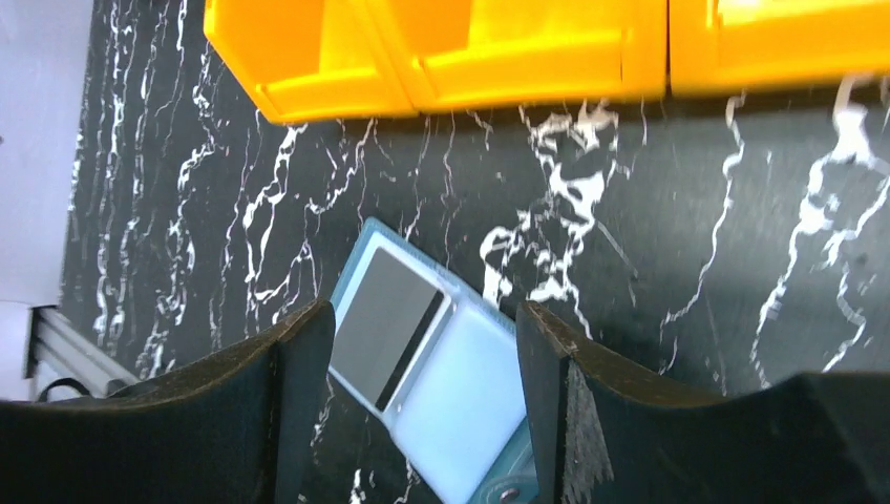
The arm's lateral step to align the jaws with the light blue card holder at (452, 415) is 0.5 in to the right.
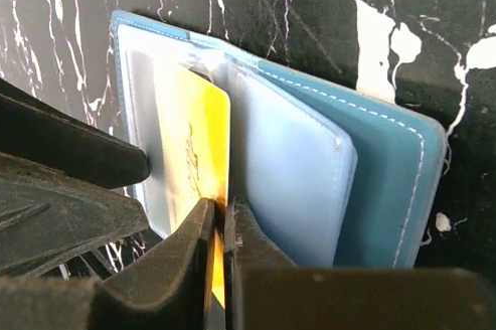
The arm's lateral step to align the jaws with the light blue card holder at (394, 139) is 1.6 in to the right.
